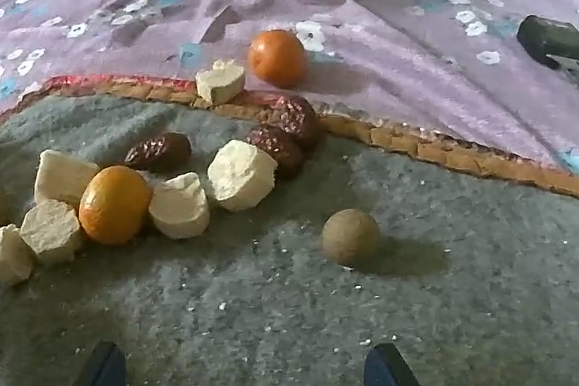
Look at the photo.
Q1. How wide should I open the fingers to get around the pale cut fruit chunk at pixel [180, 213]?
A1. 24 millimetres

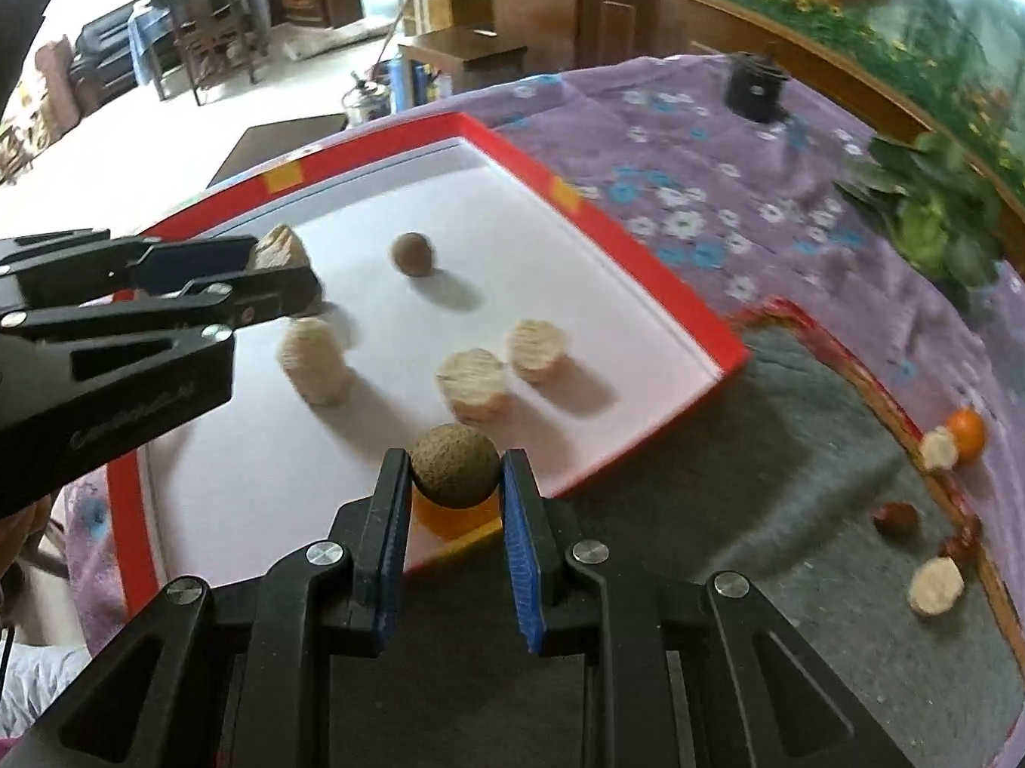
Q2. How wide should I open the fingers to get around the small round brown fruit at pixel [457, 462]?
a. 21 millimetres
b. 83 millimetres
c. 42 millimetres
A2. a. 21 millimetres

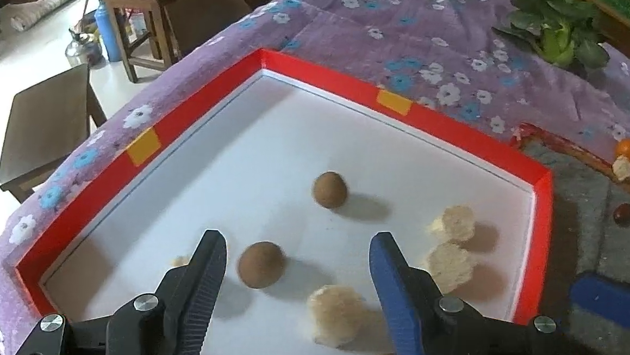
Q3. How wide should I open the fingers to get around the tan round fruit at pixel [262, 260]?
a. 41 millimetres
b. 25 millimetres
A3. b. 25 millimetres

